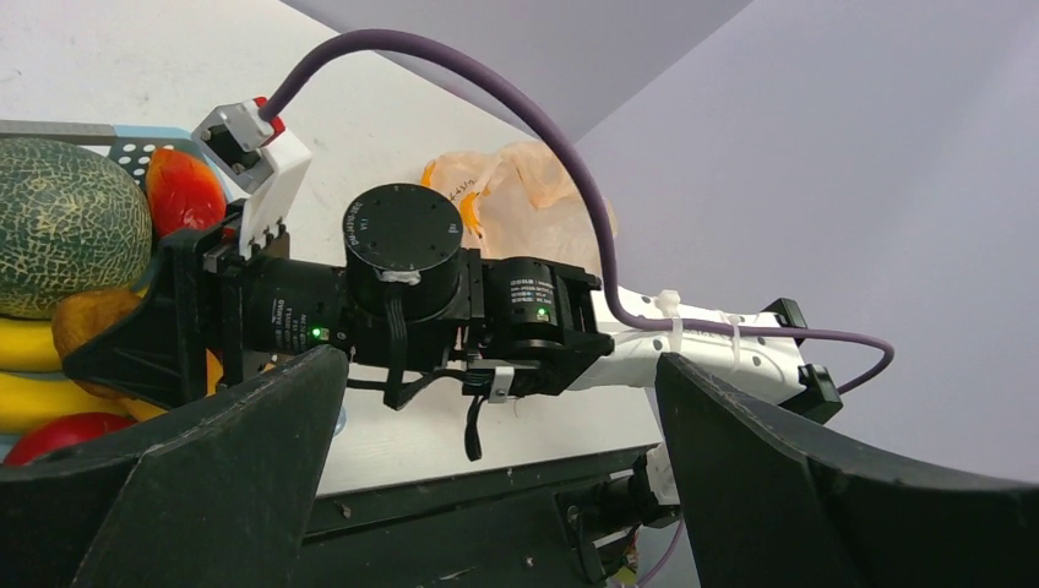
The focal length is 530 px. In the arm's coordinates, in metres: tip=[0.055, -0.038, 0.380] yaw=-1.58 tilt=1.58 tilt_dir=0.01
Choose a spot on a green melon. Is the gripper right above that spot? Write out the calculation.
Green melon: at (74, 205)
Spot straight below the gripper: (116, 576)
Gap right in the image ~ -0.134 m
Gap up in the image ~ 0.172 m
Image right, in the arm's axes = (cos(yaw), sin(yaw)) = (cos(-1.58), sin(-1.58)) = (-0.009, -1.000)
Image up, in the arm's axes = (-sin(yaw), cos(yaw)) = (1.000, -0.009)
Move = gap right * image right + gap up * image up = -0.134 * (-0.009, -1.000) + 0.172 * (1.000, -0.009) = (0.173, 0.132) m
New position = tip + move = (0.055, -0.038) + (0.173, 0.132) = (0.228, 0.094) m
Length of the move = sqrt(0.173**2 + 0.132**2) = 0.218 m
Lined up (within 0.02 m)? 0.218 >= 0.02, so no
